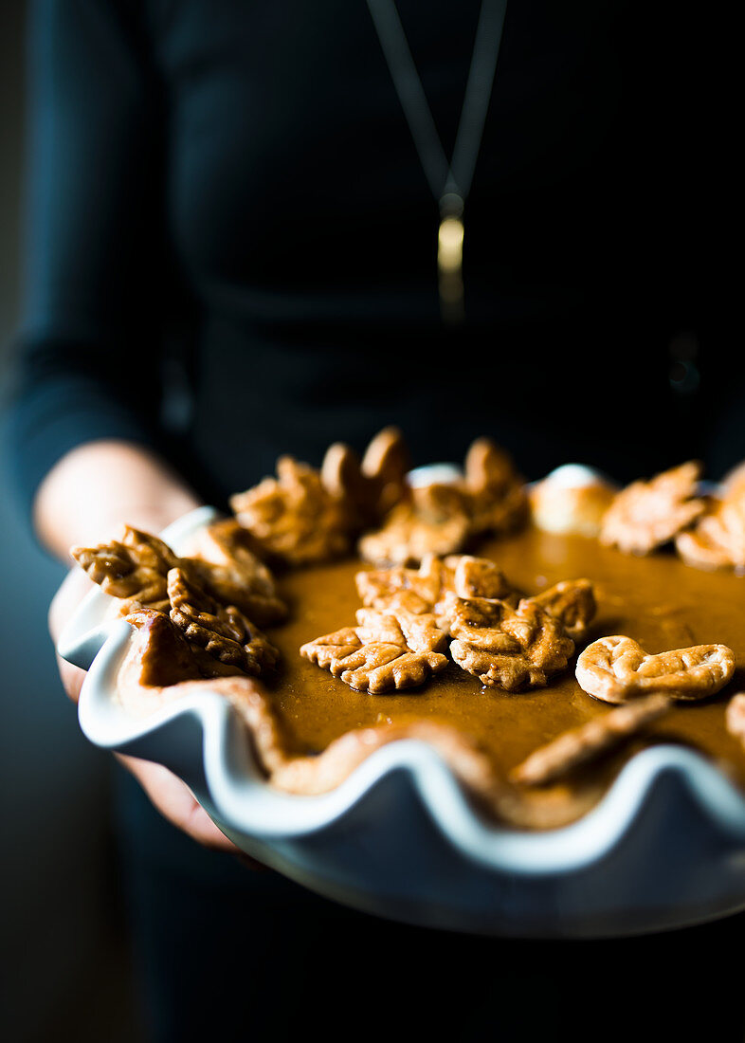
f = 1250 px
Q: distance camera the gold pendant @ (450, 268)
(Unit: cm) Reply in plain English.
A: The gold pendant @ (450, 268) appears at a camera distance of 51 centimetres.
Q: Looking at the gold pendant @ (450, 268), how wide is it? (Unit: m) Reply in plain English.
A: The width of the gold pendant @ (450, 268) is 0.01 metres.
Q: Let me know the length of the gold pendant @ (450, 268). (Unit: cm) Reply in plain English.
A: In the real world, the longest dimension of the gold pendant @ (450, 268) is about 4 centimetres.
